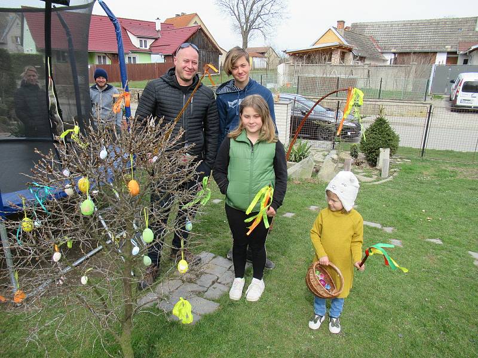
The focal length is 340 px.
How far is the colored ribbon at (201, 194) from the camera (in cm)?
250.2
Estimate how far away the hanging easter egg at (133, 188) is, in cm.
172.3
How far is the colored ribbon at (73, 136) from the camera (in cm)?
189.6
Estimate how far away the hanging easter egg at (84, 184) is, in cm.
169.6
